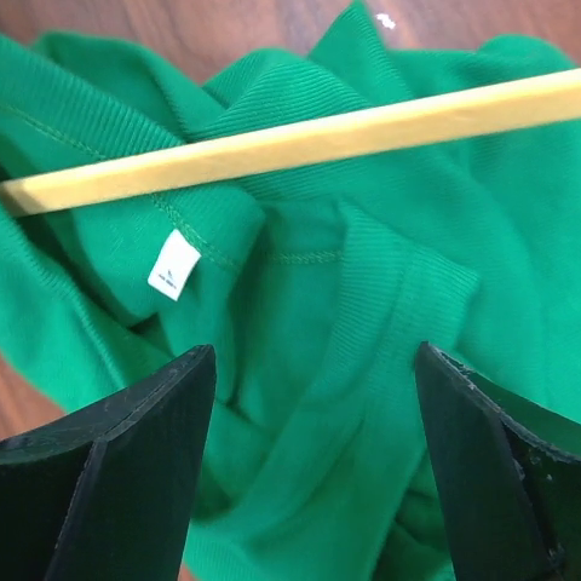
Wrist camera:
Q1. Was the camera aimed too far right to have the green fabric at (506,251) centred?
A1. no

Q2. Which side, left or right, should the arm veer to deliberately nudge the white label at (178,257)?
A2. left

